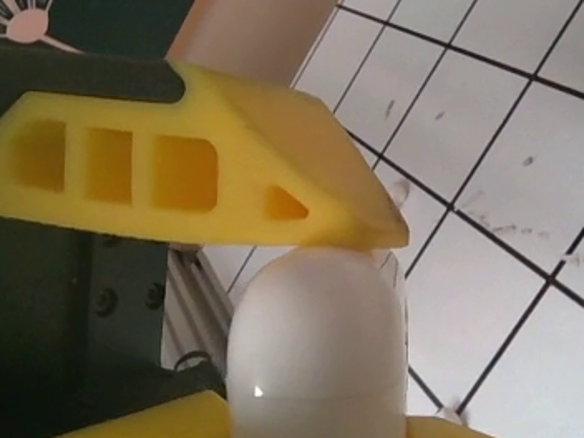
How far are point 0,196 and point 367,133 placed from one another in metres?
0.47

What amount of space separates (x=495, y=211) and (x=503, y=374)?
102 mm

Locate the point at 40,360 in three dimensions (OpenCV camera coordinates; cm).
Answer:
(-5.2, 2.9, 13.6)

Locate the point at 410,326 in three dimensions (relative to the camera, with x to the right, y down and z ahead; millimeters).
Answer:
(79, 71, 434)

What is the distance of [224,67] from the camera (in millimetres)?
736

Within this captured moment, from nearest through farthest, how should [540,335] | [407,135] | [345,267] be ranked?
[345,267] → [540,335] → [407,135]

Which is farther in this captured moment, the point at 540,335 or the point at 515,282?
the point at 515,282

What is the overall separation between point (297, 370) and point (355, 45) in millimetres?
577

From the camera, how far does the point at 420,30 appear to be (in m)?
0.54

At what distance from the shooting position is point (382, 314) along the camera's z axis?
0.250ft

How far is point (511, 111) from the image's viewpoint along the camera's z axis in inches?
16.81

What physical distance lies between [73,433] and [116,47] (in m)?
0.63

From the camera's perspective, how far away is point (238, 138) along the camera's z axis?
0.09 metres

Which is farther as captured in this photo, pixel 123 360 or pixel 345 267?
pixel 123 360

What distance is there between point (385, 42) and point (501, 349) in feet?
1.03

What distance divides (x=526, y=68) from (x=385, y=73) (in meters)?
0.15

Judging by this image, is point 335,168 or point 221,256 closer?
point 335,168

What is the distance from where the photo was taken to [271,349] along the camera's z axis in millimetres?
74

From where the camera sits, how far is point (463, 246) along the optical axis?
420 millimetres

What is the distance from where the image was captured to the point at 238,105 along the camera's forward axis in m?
0.09

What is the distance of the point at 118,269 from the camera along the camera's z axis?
0.477ft

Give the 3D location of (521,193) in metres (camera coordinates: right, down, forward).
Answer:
(0.141, -0.016, 0.396)

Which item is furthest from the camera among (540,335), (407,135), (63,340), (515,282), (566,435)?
(407,135)
